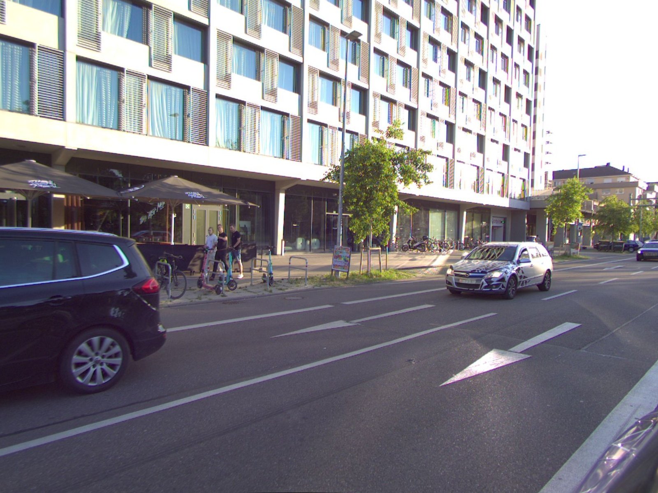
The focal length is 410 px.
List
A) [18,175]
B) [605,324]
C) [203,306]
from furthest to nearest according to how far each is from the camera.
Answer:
[18,175]
[203,306]
[605,324]

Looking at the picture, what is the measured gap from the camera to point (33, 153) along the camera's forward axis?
1505 centimetres

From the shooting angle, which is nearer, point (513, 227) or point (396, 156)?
point (396, 156)

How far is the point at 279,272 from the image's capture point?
15455 mm

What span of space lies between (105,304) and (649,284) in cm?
1633

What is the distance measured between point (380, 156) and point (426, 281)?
4946mm

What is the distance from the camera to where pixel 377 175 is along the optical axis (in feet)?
49.1

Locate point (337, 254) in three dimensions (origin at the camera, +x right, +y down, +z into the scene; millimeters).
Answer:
(270, 285, 15018)

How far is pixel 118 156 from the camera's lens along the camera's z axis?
53.2ft

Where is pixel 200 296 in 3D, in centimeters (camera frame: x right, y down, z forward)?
(-333, 123, 1034)

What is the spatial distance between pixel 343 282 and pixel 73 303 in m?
10.6

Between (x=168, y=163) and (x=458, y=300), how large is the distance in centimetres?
1385

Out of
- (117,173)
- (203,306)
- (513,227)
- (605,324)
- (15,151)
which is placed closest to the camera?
(605,324)

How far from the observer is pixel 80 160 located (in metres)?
16.3

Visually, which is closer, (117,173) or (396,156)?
(396,156)

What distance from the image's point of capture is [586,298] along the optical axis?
1091 centimetres

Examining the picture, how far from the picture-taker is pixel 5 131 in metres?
12.6

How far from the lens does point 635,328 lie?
24.1ft

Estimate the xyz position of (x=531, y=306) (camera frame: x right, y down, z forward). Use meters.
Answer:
(4.49, 1.29, 9.51)

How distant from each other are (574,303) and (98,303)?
401 inches

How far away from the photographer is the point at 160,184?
14.3m

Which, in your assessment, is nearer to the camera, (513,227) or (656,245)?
(656,245)

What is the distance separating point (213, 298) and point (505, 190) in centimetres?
3862
